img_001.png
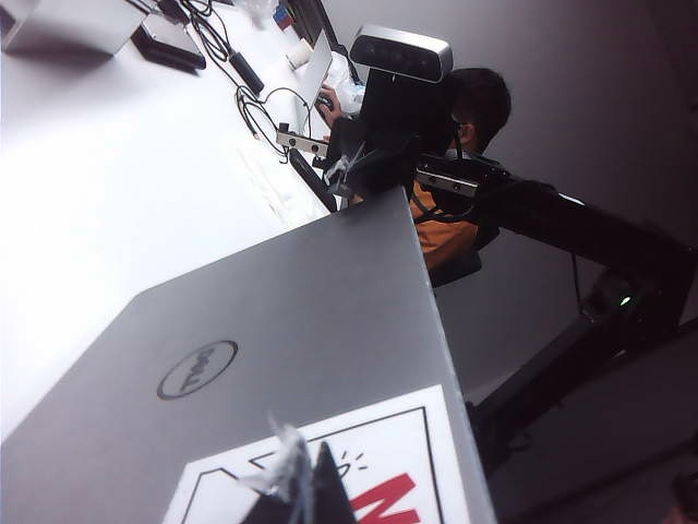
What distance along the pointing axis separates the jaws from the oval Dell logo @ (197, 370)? About 11.2 centimetres.
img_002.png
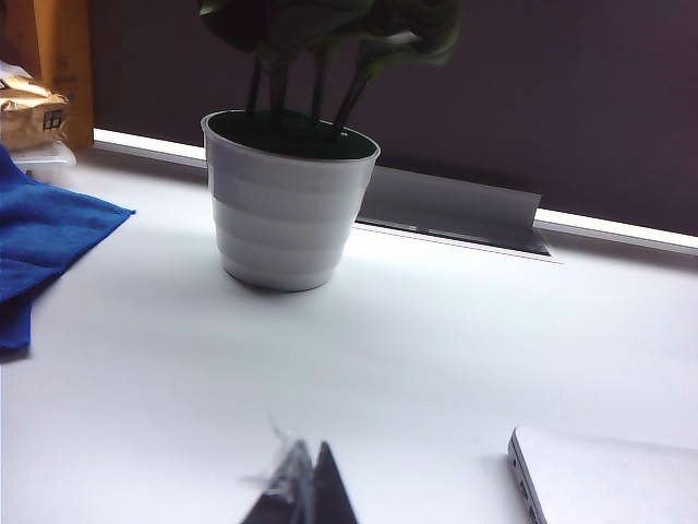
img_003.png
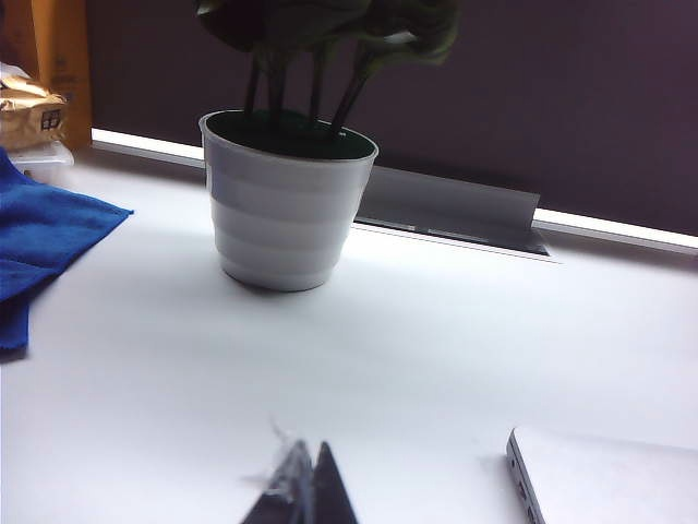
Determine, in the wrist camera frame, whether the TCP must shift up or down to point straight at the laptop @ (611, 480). Down.
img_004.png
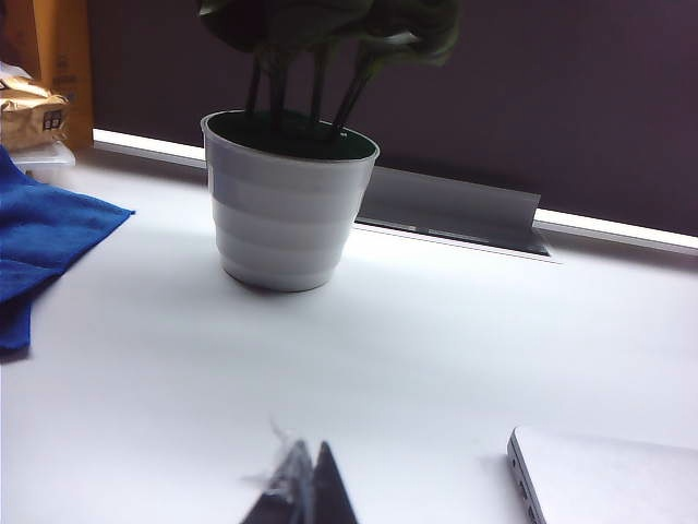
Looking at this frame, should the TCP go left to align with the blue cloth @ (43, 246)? Yes.
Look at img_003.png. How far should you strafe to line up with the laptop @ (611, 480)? 15.8 centimetres right.
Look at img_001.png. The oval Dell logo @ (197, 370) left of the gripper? Yes.
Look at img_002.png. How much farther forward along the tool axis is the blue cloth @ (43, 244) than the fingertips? About 32.4 centimetres.
